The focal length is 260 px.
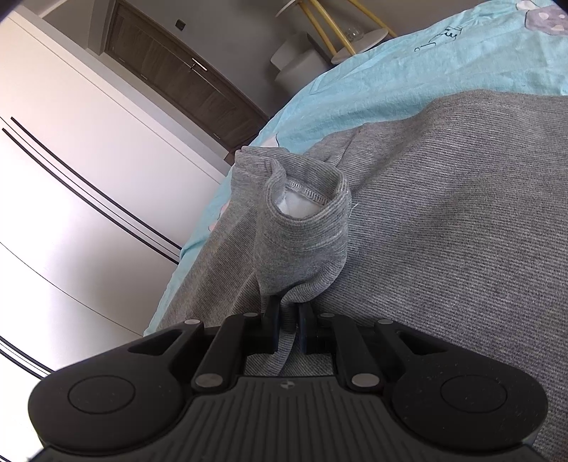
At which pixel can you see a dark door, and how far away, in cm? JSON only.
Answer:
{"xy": [184, 81], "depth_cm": 218.4}

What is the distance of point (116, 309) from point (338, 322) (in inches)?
46.37

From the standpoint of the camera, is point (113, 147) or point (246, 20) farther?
point (246, 20)

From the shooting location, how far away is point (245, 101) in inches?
85.65

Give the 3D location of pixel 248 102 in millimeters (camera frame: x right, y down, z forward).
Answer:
(-380, -1286, 2181)

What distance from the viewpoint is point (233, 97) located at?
2.20 meters

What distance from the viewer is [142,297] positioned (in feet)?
3.35

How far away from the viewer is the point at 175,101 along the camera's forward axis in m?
2.51

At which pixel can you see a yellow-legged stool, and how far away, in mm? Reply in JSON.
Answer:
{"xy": [339, 33], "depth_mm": 979}

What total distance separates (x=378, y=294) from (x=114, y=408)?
11.4 cm

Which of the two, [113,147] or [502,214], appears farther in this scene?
[113,147]

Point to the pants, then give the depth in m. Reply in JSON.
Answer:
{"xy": [443, 213], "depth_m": 0.111}

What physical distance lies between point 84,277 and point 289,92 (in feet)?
5.00

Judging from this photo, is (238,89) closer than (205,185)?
No

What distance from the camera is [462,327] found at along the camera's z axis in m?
0.08

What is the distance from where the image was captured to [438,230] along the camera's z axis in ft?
0.36

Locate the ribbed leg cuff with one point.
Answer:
[302, 227]

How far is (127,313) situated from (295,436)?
1207 mm

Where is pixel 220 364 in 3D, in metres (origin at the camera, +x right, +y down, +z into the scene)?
(-0.018, 0.032, 0.063)

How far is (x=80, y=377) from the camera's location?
44mm

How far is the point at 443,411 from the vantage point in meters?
0.04
